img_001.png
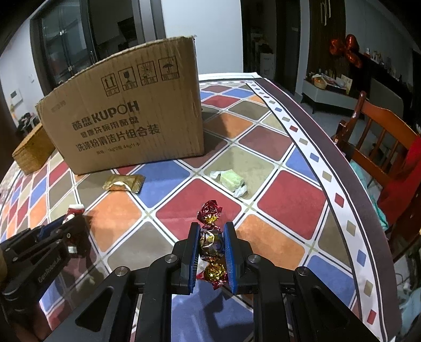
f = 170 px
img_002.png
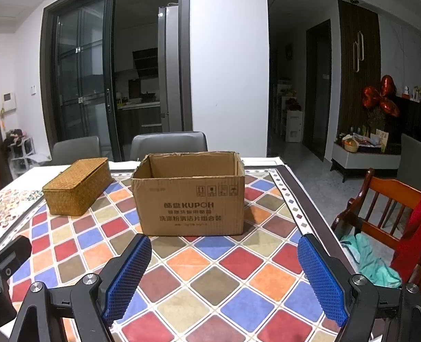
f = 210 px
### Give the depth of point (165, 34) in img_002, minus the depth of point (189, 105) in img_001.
1.372m

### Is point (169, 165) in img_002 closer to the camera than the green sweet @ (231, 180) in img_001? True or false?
false

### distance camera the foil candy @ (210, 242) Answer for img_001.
0.097m

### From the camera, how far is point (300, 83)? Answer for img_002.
3.273m

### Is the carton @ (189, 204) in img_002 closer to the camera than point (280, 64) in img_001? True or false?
true

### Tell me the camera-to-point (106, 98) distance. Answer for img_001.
0.139m

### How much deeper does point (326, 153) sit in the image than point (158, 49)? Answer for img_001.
0.090m

